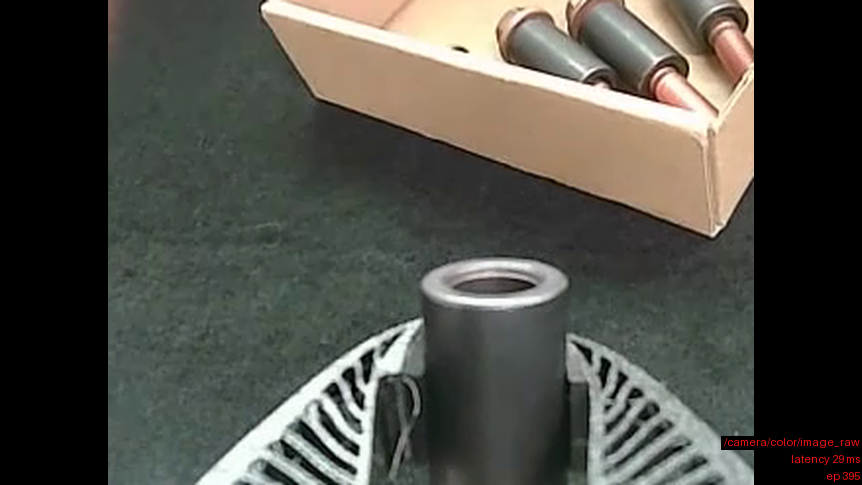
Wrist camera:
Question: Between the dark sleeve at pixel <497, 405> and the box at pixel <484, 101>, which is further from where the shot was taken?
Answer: the box

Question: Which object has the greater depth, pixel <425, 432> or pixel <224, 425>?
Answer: pixel <224, 425>

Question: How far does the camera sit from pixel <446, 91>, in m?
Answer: 0.25 m

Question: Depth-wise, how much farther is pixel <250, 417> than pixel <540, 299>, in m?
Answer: 0.13 m

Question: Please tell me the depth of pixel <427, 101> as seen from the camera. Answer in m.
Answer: 0.26 m

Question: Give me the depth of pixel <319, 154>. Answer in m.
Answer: 0.30 m

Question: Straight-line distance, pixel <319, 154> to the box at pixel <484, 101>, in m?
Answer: 0.08 m

